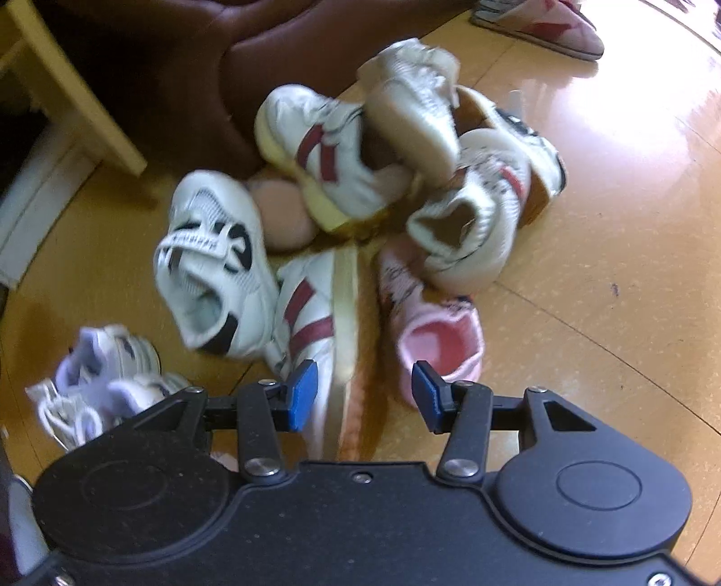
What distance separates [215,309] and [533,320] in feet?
0.77

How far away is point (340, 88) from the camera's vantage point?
1.180 ft

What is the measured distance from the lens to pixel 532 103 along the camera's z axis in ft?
1.10

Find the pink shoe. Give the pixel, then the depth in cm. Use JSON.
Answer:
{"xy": [432, 333], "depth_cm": 18.9}

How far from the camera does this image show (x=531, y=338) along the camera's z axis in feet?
0.76

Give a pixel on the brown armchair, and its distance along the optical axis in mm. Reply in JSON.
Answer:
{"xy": [280, 40], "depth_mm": 242}

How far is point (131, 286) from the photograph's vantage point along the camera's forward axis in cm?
30.2

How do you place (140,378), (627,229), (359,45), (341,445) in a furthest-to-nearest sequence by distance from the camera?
(359,45) → (627,229) → (140,378) → (341,445)

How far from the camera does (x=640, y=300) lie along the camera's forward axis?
0.746ft

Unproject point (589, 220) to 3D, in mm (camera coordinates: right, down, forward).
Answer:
(217, -70, 265)

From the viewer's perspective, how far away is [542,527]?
3.9 centimetres

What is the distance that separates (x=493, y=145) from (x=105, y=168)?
566 millimetres

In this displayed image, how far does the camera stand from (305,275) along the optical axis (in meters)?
0.21

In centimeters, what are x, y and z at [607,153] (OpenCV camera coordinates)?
(28.9, -16.6, 29.4)

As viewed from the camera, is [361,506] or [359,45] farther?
[359,45]

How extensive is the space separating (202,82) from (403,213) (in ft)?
0.67

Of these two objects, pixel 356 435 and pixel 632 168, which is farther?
pixel 632 168

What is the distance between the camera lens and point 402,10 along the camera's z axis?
341 millimetres

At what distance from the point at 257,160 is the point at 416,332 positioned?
0.25m
